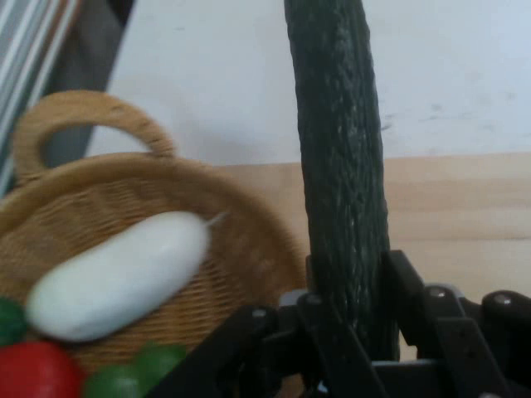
Q1. please estimate depth for the white oblong vegetable
1. 12.5 inches
2. 3.0 inches
3. 6.2 inches
4. 25.5 inches
A1. 1.

Q2. If I'm looking through this camera, how far away is the cucumber?
1. 2.1 inches
2. 6.4 inches
3. 3.7 inches
4. 11.2 inches
A2. 2.

Q3. Grasp planning: width of the white oblong vegetable?
1. 7.9 inches
2. 2.2 inches
3. 5.1 inches
4. 3.4 inches
A3. 2.

